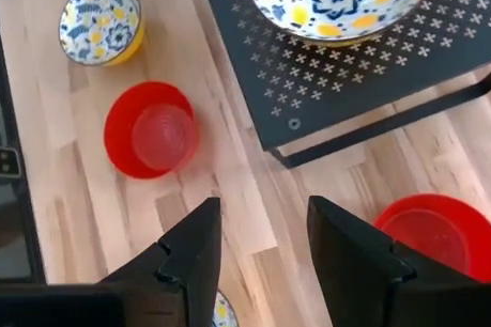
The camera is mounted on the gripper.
- Placing a thin print of this photo face up on a lightbox and looking down, which side would the red mini bowl located at (432, 221) appear on: left or right?
- Right.
- Between the red mini bowl located at (432, 221) and the image centre, which has the larger pixel x-coordinate, the object or the centre?
- The object.
